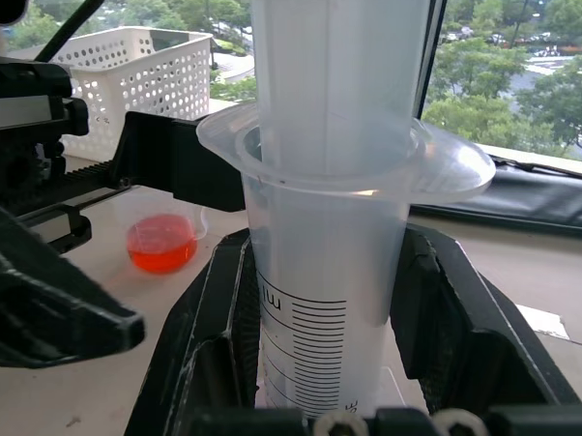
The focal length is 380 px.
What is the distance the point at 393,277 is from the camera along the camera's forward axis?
3.20 inches

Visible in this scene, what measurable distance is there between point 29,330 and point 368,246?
0.196ft

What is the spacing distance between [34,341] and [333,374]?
0.06 m

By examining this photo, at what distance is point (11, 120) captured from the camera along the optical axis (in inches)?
4.14

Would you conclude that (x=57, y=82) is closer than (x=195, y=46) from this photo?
Yes

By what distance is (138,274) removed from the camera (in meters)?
0.31

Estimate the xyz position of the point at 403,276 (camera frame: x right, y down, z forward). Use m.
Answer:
(0.023, 0.012, 0.078)

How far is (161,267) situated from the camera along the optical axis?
0.32 m

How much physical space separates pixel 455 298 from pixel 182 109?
494 mm

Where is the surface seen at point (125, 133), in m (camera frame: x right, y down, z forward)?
(-0.062, -0.031, 0.141)

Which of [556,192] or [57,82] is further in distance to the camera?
[556,192]

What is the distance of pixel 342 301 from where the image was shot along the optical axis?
7.6 centimetres

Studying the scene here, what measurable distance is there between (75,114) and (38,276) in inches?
3.09

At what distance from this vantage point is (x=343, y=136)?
0.209 ft

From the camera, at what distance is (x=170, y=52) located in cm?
45.7

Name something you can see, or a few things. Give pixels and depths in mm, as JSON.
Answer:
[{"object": "barrel", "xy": [330, 278], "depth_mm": 73}, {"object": "small cup", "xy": [162, 243], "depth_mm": 313}]

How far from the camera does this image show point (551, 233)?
0.42 metres

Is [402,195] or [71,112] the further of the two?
[71,112]
